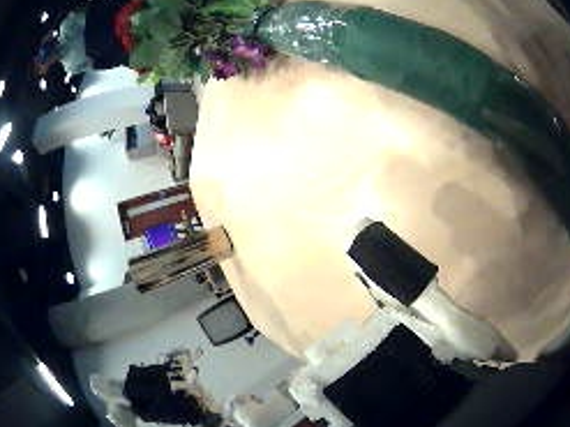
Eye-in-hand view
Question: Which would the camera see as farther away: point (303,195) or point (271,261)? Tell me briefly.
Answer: Seen from the camera, of point (303,195) and point (271,261) the further one is point (271,261).

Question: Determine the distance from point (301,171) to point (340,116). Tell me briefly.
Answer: The Euclidean distance from point (301,171) to point (340,116) measures 2.9 inches.

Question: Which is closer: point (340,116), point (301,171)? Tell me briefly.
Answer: Of point (340,116) and point (301,171), nearest the camera position is point (340,116).

